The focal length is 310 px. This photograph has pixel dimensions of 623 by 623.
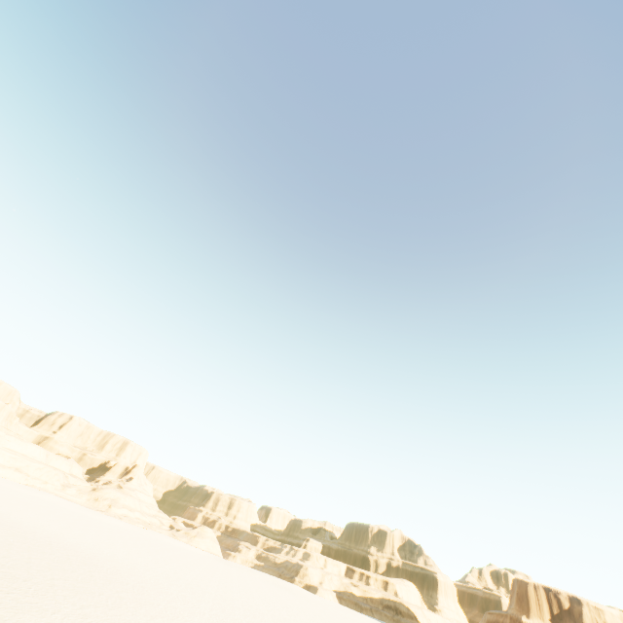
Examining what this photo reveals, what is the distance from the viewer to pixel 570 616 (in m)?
57.3

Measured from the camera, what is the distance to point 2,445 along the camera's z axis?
73.1 meters

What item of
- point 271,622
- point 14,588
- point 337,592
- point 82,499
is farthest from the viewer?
point 82,499

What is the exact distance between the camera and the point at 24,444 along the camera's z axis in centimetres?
7831

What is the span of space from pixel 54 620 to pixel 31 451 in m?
95.9

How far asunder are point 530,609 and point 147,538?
242 ft

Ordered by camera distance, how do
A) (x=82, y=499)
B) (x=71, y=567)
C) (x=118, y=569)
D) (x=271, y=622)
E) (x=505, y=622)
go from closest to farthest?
(x=71, y=567) → (x=118, y=569) → (x=271, y=622) → (x=505, y=622) → (x=82, y=499)

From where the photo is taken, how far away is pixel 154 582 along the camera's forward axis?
23.2 meters

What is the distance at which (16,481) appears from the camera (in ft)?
230

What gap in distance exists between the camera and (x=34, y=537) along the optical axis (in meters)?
22.9

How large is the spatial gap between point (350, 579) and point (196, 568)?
190 feet

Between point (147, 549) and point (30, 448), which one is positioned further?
point (30, 448)

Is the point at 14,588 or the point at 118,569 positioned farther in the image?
the point at 118,569

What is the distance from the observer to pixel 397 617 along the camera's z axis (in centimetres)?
6981

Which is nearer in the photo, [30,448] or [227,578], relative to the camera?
[227,578]

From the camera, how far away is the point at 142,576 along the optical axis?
23703mm

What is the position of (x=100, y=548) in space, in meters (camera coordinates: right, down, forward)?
(-19.63, 22.08, 29.02)

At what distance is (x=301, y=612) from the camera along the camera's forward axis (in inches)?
1484

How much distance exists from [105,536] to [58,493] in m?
53.3

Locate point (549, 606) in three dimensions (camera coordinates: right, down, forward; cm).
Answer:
(4510, 5599, 5903)

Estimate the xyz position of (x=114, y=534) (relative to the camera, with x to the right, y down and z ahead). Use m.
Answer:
(-28.08, 31.83, 44.38)

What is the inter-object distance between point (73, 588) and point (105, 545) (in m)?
21.9

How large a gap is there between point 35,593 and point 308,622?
30435 mm
